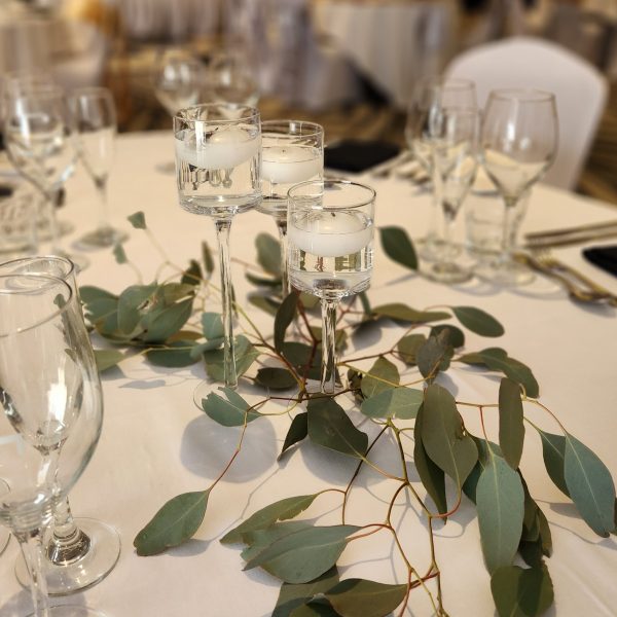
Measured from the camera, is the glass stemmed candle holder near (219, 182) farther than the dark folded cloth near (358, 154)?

no

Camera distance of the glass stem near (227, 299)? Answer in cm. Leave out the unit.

104.4

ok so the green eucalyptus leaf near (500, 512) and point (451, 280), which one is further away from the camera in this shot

point (451, 280)

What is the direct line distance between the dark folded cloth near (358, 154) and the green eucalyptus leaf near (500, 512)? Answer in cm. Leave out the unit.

99.7

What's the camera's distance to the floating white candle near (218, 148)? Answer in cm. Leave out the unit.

98.3

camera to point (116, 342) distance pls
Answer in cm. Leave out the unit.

115.4

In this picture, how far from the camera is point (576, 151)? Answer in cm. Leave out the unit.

206.4

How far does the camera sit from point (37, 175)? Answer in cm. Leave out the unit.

140.5

